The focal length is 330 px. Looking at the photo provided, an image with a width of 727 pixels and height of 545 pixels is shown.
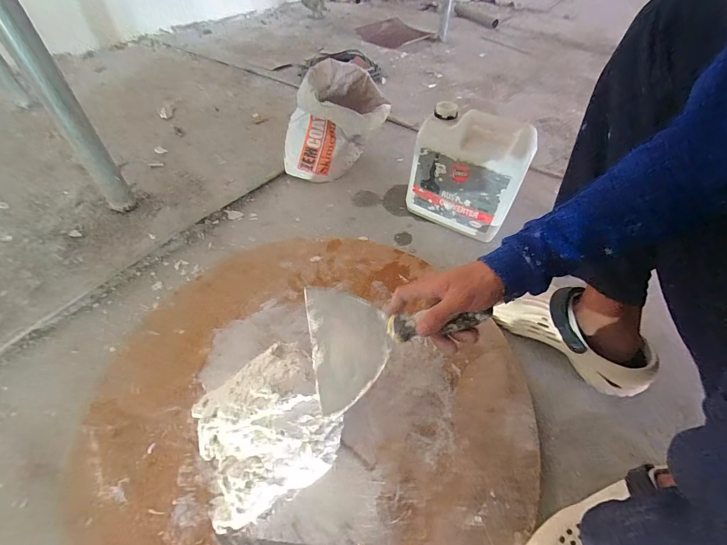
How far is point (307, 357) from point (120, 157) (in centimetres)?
75.1

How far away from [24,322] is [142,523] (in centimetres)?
39.6

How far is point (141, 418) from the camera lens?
0.435 m

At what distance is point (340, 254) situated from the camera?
63.8 centimetres

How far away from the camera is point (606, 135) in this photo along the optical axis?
419 millimetres

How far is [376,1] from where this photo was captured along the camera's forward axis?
2238 mm

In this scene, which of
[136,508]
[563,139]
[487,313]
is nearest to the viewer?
[487,313]

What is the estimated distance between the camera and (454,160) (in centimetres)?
60.7

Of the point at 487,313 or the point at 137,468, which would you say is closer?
the point at 487,313

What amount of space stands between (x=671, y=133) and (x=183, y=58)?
157.9 centimetres

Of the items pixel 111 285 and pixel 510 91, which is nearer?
pixel 111 285

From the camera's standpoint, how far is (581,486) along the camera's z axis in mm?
422

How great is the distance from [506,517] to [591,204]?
35.6cm

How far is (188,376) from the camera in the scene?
1.553 feet

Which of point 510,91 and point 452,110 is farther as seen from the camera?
point 510,91

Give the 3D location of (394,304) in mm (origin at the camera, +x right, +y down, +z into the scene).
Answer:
(35, 35, 367)

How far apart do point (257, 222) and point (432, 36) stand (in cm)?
147.8

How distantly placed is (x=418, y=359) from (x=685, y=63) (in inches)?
18.48

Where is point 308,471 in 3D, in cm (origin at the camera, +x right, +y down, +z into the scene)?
(-6.4, 23.3, 38.7)

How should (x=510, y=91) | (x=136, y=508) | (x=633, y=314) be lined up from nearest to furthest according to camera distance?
1. (x=136, y=508)
2. (x=633, y=314)
3. (x=510, y=91)

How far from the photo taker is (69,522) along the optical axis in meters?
0.366

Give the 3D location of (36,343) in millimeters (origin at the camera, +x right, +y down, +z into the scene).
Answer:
(-509, 111, 514)

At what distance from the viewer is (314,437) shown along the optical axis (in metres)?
0.397
